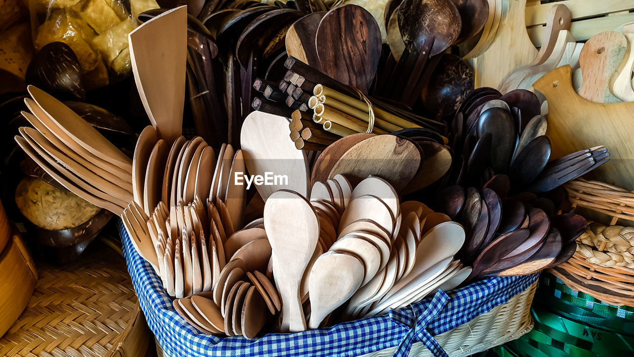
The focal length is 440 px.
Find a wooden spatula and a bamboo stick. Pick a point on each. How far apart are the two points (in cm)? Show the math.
Wooden spatula: at (154, 74), depth ≈ 53.9 cm
Bamboo stick: at (362, 106), depth ≈ 56.0 cm
Difference in the image plane ≈ 25.9 cm
Depth difference = 56.0 - 53.9 = 2.1 cm
Distance = √(difference in the image plane² + depth difference²) = √(25.9² + 2.1²) = 26.0 cm
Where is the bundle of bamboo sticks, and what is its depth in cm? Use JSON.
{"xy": [330, 108], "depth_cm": 52.5}
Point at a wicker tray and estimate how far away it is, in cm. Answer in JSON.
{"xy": [475, 330], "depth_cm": 54.1}
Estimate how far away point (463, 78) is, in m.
0.763
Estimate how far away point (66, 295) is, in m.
0.636
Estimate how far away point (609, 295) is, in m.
0.589
